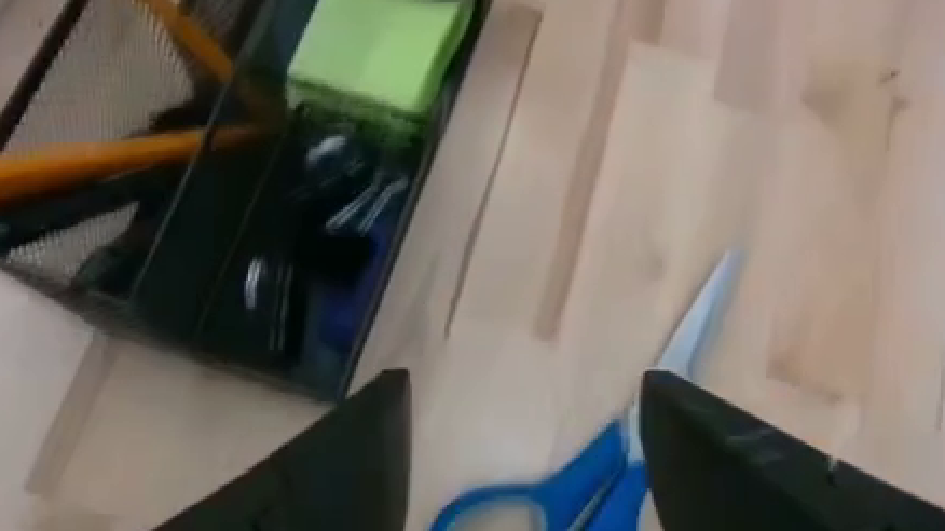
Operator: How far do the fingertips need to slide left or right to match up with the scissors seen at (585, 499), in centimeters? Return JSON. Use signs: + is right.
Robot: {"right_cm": 2.6}
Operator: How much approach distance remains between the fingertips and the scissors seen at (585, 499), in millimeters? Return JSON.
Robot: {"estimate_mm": 84}
